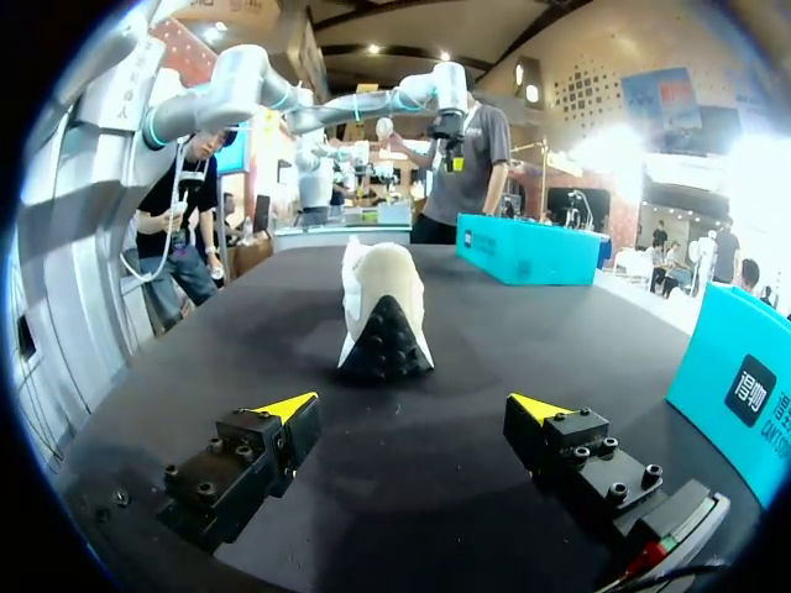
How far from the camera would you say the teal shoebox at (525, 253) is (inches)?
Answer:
20.8 in
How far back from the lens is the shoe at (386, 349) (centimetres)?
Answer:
22.0 cm
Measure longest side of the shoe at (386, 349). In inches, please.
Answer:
4.8 in
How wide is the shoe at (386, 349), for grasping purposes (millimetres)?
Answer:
71 mm
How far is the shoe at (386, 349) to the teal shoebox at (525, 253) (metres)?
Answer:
0.437 m
